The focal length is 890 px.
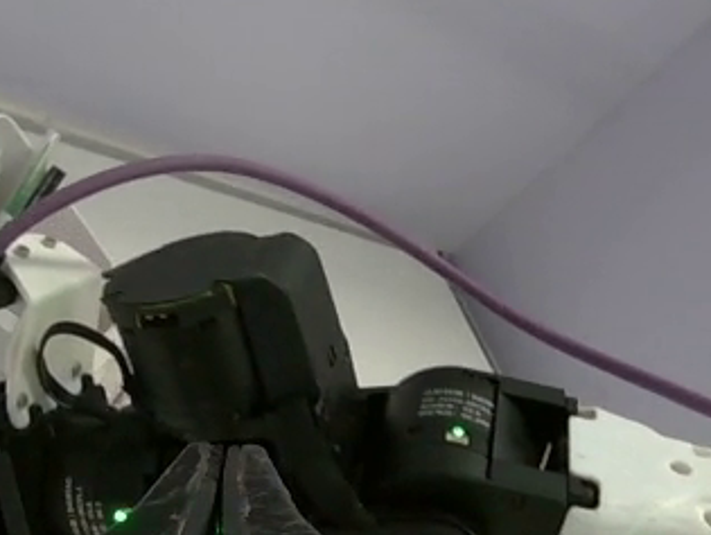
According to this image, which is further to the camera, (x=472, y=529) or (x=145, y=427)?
(x=145, y=427)

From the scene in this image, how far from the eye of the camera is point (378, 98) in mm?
892

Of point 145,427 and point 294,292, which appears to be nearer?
point 294,292

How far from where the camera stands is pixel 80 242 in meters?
0.504

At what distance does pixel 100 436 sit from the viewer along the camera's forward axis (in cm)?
31.7

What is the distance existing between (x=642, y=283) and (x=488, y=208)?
0.217 meters

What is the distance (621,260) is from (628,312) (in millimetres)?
58

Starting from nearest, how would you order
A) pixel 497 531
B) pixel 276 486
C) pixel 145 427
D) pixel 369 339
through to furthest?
pixel 276 486
pixel 497 531
pixel 145 427
pixel 369 339

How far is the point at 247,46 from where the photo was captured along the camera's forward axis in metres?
0.785

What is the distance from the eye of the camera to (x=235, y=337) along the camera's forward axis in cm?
27.3

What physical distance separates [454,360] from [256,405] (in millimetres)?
665

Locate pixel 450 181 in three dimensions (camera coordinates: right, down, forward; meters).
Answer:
(0.104, -0.094, 1.033)

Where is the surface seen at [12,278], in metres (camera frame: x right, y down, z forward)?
(-0.130, 0.004, 0.325)

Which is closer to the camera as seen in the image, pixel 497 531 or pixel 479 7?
pixel 497 531

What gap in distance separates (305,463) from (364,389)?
0.052 metres

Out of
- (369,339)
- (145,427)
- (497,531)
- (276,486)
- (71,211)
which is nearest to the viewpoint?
(276,486)

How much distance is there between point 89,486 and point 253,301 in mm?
111

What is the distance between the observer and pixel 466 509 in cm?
27.5

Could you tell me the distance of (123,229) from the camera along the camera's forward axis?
701 millimetres

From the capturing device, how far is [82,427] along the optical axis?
319mm

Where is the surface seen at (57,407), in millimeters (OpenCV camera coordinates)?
(-114, 53, 324)

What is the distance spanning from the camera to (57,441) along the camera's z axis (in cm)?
32.2

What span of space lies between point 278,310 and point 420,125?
69.5cm
